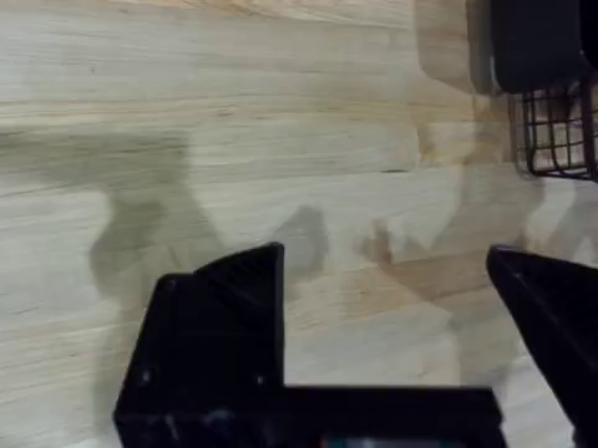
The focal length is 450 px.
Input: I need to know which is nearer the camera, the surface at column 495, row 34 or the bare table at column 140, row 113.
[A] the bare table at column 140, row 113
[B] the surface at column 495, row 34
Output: [A]
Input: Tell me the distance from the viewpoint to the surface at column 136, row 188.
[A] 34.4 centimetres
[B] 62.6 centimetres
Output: [A]
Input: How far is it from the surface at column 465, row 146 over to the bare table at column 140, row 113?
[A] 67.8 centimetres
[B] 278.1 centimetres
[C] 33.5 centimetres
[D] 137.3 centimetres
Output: [C]
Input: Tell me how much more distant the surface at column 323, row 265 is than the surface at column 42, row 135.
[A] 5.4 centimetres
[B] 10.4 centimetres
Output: [B]
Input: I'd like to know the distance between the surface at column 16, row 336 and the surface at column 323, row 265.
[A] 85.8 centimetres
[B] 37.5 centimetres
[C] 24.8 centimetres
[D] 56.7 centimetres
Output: [C]
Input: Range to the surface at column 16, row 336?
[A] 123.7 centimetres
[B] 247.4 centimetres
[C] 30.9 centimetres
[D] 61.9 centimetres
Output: [C]
